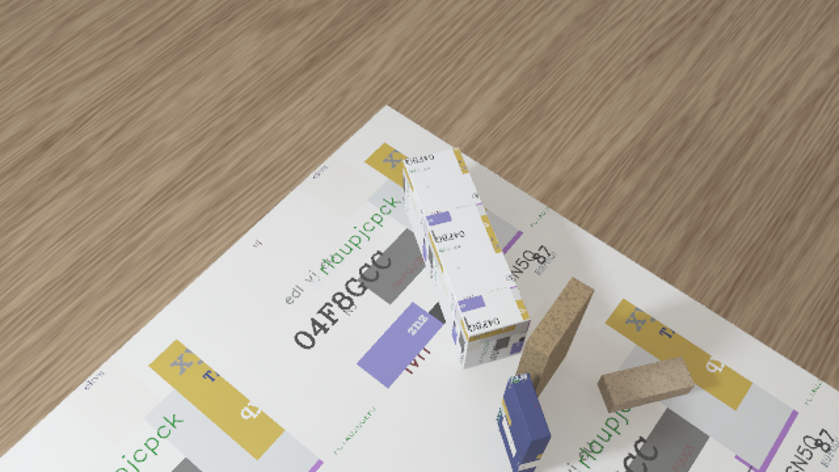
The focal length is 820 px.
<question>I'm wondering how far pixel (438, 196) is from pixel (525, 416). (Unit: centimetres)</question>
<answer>23.5</answer>
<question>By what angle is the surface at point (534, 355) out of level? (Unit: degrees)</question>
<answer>89</answer>
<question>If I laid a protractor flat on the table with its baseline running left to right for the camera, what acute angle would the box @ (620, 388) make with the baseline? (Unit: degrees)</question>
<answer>14</answer>
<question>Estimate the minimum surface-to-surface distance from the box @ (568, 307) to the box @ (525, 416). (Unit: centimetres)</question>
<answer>0.6</answer>
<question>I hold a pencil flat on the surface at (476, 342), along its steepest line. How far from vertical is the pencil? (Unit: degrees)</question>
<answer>0</answer>
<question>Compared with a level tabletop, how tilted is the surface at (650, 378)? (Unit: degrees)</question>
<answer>0</answer>
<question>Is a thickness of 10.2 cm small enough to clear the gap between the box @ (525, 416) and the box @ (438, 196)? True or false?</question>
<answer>False.</answer>
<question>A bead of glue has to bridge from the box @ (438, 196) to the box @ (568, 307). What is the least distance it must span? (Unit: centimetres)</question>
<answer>1.5</answer>
